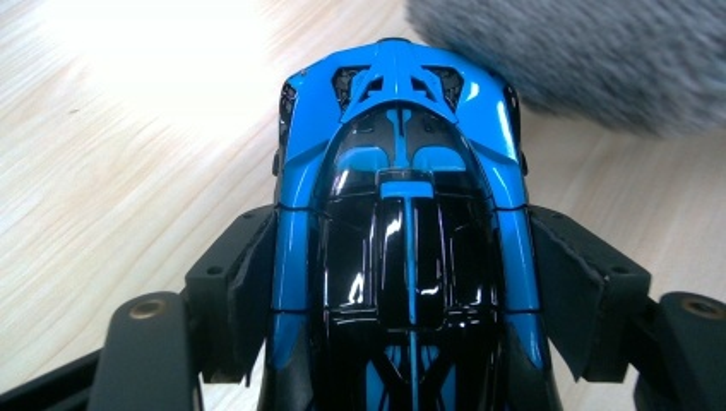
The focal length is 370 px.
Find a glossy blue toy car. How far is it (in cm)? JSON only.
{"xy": [406, 329], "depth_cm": 6.8}
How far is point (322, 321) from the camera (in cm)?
7.1
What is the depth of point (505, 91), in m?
0.095
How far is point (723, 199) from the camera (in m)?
0.165
